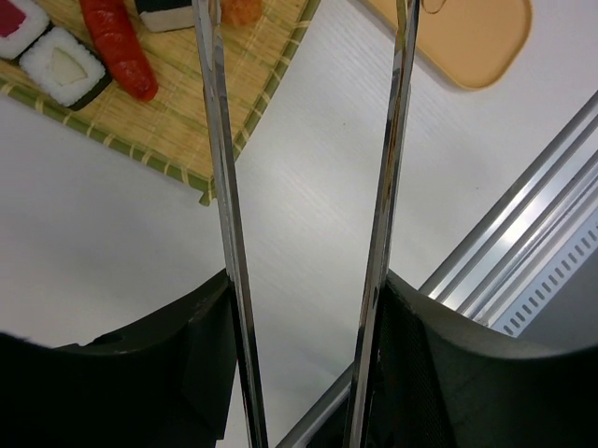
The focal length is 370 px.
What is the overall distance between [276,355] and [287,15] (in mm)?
300

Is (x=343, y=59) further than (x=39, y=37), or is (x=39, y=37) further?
(x=343, y=59)

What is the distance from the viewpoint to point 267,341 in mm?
350

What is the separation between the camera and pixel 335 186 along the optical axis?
0.330 metres

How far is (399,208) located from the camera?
349mm

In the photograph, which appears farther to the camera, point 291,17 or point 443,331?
point 291,17

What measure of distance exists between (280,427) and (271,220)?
8.69 inches

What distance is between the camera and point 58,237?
29.0cm

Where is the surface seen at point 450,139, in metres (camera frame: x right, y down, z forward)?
(0.139, -0.081, 0.344)

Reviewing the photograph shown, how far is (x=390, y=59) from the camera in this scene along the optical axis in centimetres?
31.5

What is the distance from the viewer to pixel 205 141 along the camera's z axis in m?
0.289

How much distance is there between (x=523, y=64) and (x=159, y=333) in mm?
397

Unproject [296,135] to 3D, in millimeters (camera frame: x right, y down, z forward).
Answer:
(-6, -76, 312)

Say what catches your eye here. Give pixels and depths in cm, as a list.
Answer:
- white-and-black roll (64,65): 24.1 cm
- woven mat (159,121): 28.2 cm

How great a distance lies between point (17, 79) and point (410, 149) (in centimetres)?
31.2

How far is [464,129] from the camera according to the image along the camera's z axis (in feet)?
1.130

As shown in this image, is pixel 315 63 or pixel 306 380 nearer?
pixel 315 63

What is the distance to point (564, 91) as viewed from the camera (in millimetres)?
359
